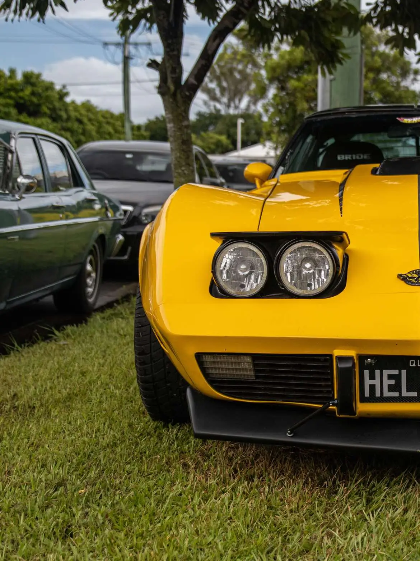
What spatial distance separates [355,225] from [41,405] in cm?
172

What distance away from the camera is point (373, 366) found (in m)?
1.97

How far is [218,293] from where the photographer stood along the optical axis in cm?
212

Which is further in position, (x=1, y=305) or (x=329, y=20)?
(x=329, y=20)

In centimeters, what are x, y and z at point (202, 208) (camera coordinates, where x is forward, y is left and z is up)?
(241, 3, 27)

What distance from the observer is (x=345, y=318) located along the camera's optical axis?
6.41 feet

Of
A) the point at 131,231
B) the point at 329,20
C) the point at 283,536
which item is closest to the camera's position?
the point at 283,536

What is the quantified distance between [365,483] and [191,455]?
650mm

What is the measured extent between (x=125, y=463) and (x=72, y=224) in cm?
287

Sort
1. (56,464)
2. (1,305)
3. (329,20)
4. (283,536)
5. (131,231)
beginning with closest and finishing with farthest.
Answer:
(283,536)
(56,464)
(1,305)
(329,20)
(131,231)

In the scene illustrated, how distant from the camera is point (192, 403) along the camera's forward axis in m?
2.22

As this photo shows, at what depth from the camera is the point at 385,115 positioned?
3.58 meters

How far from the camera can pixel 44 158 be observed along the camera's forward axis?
4.87 m

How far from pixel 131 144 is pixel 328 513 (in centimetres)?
719

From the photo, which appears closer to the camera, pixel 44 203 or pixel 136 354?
pixel 136 354

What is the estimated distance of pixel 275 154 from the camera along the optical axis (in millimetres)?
18766

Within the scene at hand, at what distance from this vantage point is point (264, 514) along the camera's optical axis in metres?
2.02

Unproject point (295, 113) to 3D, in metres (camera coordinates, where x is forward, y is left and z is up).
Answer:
(16.69, -2.19, 4.27)

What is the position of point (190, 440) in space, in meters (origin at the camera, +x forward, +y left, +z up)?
(2.58, 0.08, -0.63)

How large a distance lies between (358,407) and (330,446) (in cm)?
15

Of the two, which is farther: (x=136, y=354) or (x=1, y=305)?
(x=1, y=305)

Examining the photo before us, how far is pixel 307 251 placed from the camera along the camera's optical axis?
2.08 metres

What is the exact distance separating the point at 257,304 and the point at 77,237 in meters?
3.25
